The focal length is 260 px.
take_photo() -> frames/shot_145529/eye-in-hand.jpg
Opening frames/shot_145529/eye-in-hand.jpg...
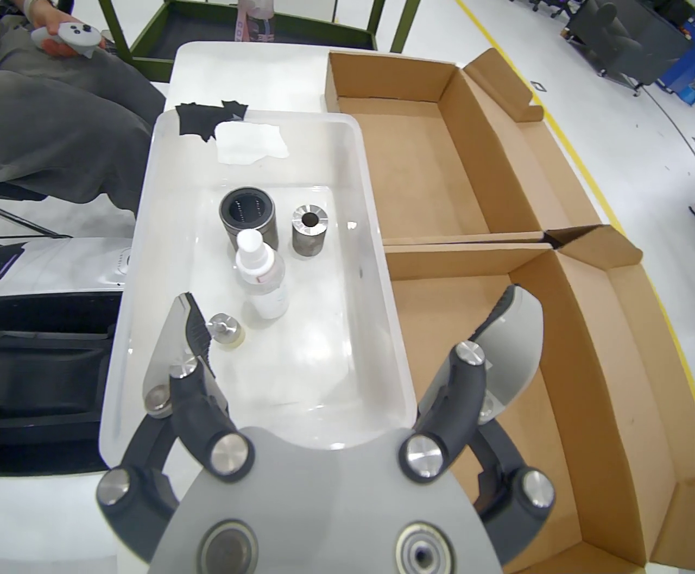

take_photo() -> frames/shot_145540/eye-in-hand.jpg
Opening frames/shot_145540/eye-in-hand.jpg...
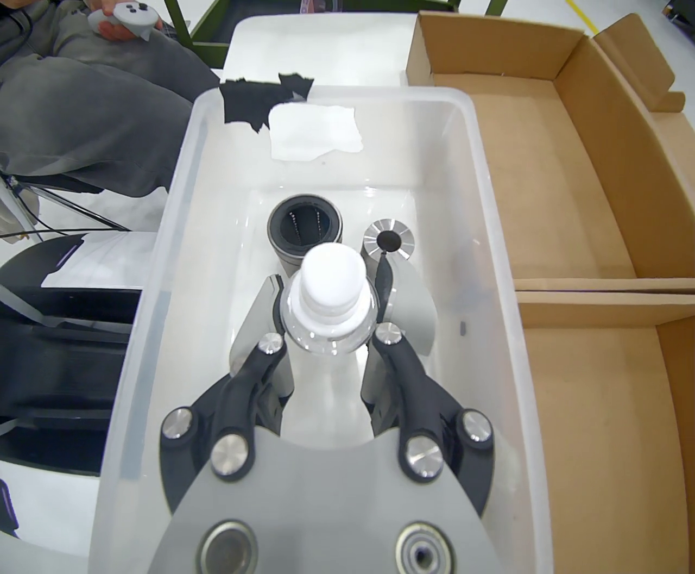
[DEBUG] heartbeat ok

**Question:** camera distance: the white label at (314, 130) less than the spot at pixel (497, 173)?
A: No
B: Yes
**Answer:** B

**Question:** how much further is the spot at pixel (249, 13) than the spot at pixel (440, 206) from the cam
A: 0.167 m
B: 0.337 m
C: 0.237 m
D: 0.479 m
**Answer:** D

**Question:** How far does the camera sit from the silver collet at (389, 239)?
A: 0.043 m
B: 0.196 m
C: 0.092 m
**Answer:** B

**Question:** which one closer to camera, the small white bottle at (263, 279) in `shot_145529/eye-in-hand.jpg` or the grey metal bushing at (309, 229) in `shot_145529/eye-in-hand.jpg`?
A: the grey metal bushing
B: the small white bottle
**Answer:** B

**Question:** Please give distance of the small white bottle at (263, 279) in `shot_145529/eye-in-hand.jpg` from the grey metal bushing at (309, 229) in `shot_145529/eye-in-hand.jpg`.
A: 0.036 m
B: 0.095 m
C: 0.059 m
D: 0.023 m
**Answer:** B

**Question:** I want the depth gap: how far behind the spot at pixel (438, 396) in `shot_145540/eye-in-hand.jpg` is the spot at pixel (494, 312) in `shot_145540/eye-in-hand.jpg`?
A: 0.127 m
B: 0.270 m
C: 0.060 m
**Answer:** C

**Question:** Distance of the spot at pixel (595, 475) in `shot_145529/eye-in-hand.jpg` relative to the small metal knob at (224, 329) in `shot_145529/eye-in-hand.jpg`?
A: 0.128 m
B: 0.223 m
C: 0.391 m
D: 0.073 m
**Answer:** C

